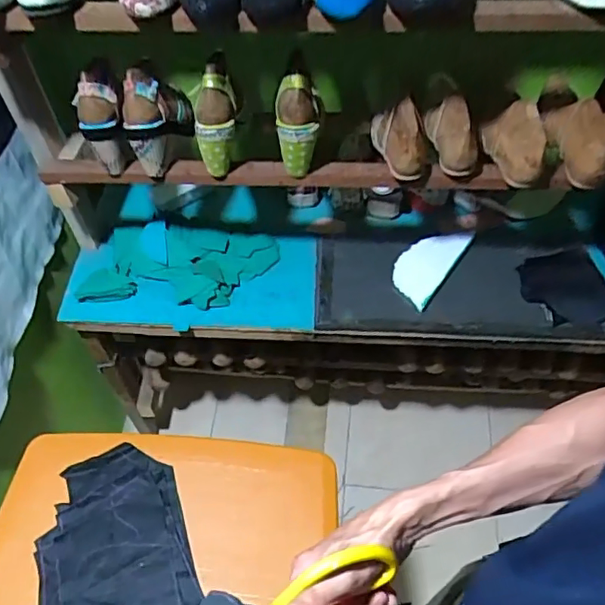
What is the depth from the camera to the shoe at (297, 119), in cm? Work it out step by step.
Opposite edges: (295, 71), (301, 178)
True size across the view ≈ 16.5 cm
Apparent size = √((301 - 295)² + (178 - 71)²) = 107 px
Focal length ≈ 550 px
Depth = focal length × true size / apparent size = 550 × 16.5 / 107 = 84.8 cm
